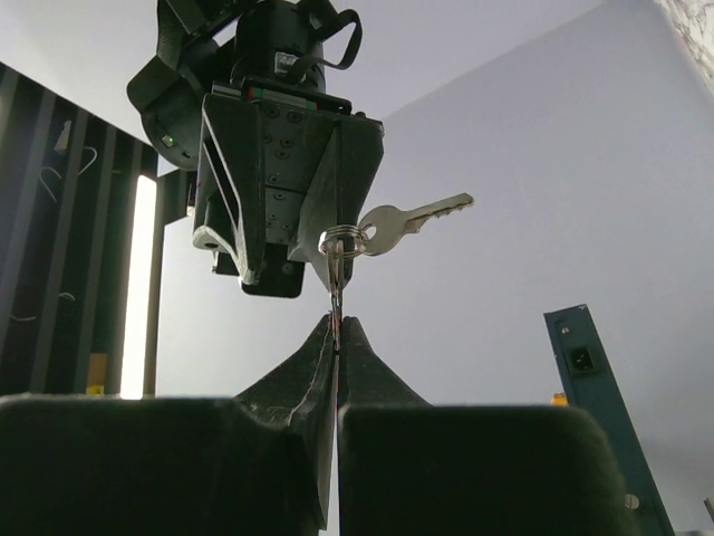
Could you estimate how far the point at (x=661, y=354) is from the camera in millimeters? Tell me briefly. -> Measured from the camera, the point at (x=661, y=354) is 617mm away.
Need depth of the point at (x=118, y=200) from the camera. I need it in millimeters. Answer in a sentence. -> The camera's distance to the point at (x=118, y=200) comes out to 2270mm.
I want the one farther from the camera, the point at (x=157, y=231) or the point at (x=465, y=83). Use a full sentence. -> Seen from the camera, of the point at (x=157, y=231) and the point at (x=465, y=83) the further one is the point at (x=157, y=231).
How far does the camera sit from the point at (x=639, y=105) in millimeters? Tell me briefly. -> The point at (x=639, y=105) appears at a camera distance of 719mm.
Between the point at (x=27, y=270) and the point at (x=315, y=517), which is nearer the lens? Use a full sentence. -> Looking at the point at (x=315, y=517) and the point at (x=27, y=270), what sits nearer the lens is the point at (x=315, y=517).
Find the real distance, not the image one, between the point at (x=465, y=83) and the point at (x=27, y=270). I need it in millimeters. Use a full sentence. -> The actual distance between the point at (x=465, y=83) and the point at (x=27, y=270) is close to 1924mm.
